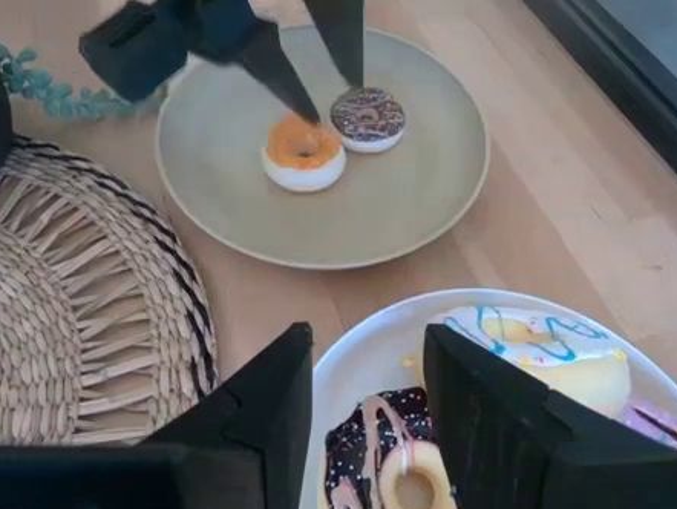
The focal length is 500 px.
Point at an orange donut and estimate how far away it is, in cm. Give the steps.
Position in the image: (305, 144)
Opposite edges: (270, 133), (333, 159)
Apparent span = √((333 − 270)² + (159 − 133)²) = 68 px
Real span ≈ 4.0 cm
Distance from the camera = focal length × real span ÷ apparent span = 500 × 4.0 ÷ 68 = 29.4 cm
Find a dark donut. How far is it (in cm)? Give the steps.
Position in the image: (366, 109)
Opposite edges: (331, 114), (405, 114)
Apparent span = 405 − 331 = 74 px
Real span ≈ 4.6 cm
Distance from the camera = focal length × real span ÷ apparent span = 500 × 4.6 ÷ 74 = 31.1 cm
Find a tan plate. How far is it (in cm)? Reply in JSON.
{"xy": [403, 192], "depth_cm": 29.7}
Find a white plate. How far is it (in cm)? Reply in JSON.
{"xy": [359, 370], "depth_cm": 23.3}
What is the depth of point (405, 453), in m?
0.20
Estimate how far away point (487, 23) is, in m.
0.39
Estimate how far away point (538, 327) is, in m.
0.21
